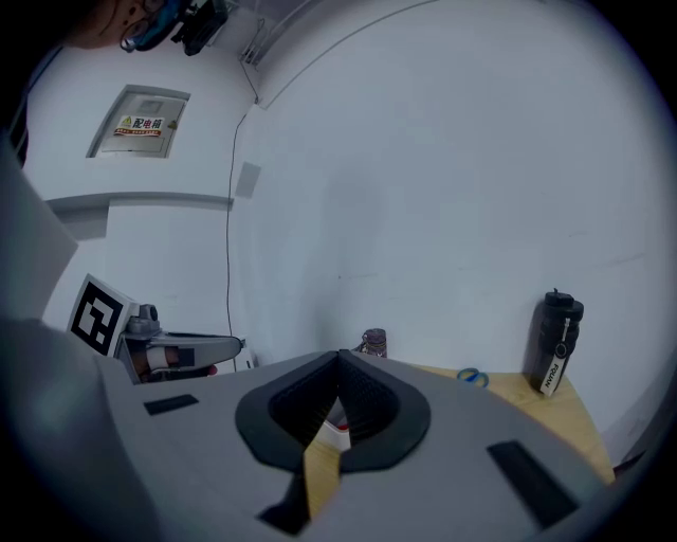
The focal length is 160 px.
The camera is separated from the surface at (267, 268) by 74.2 centimeters.
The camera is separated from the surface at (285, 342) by 72.0 centimeters.
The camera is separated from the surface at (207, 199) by 66.0 centimeters.
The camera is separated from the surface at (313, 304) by 56.9 centimeters.
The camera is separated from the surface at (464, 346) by 29.2 centimeters.
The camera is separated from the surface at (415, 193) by 33.3 centimeters.
